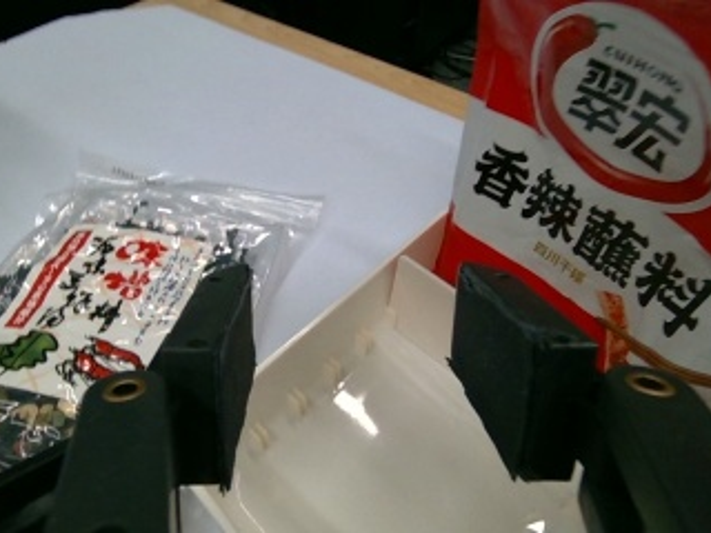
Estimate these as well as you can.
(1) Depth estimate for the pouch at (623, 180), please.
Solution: 0.182 meters
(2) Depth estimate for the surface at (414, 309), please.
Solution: 0.257 meters
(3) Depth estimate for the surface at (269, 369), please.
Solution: 0.209 meters
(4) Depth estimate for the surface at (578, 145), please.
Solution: 0.192 meters
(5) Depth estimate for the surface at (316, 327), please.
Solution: 0.224 meters
